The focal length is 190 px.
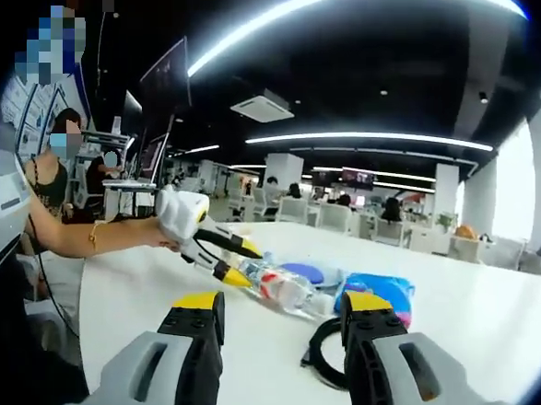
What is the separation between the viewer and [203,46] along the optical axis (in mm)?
1983

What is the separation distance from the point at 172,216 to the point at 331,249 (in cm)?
64.1

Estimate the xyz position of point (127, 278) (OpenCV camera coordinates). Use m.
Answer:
(-0.262, 0.136, 0.266)

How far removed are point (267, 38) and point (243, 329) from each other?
2888 millimetres

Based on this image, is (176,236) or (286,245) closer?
(176,236)

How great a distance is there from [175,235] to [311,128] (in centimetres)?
476.8

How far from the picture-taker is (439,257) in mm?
719

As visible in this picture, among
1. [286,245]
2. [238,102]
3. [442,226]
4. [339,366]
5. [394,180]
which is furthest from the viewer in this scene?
[394,180]

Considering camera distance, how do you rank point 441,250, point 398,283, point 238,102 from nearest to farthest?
point 398,283, point 441,250, point 238,102

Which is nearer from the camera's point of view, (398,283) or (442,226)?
(398,283)

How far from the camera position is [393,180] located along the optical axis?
14.893 feet

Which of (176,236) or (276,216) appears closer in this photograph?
(176,236)

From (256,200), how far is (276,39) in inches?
122.76

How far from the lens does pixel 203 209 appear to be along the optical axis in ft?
0.922

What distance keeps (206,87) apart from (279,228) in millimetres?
3533

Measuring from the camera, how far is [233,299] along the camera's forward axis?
29.9 centimetres

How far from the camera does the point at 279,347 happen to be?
19.4 cm

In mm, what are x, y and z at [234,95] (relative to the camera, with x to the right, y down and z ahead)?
(-744, -2176, 3500)

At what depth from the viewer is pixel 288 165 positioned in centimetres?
465.9

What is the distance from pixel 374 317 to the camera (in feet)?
0.230

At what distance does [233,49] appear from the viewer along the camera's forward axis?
7.126ft

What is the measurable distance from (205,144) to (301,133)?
253.7 centimetres

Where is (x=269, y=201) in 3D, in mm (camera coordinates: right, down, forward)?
(-17, -29, 4155)
